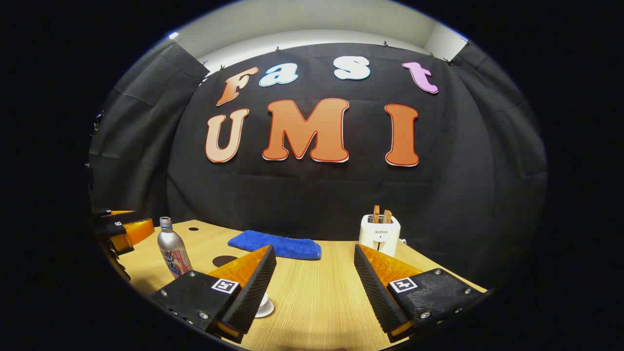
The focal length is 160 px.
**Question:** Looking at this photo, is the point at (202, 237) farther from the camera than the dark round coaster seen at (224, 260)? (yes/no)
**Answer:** yes

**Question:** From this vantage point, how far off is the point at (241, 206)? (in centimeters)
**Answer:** 65.7 cm

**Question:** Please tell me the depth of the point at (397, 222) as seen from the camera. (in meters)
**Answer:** 0.398 m

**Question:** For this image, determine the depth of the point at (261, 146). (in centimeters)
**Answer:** 63.8 cm

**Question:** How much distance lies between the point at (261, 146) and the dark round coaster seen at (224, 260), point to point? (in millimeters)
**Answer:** 530 mm

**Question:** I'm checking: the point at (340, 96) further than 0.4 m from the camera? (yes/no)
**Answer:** yes

